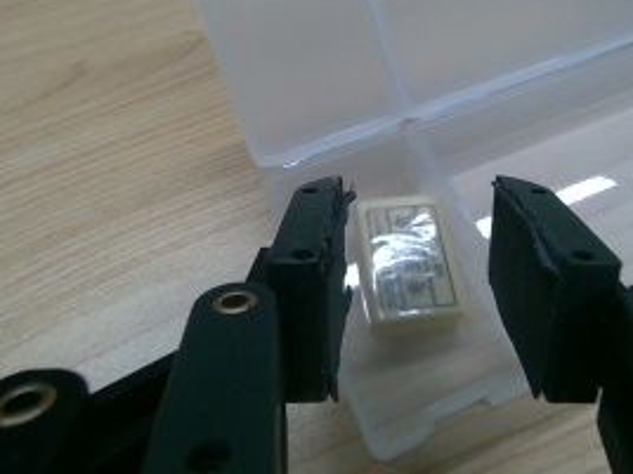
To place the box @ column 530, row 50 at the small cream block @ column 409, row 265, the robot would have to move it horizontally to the left in the image.
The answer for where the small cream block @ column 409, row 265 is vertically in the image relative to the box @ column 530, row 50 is down.
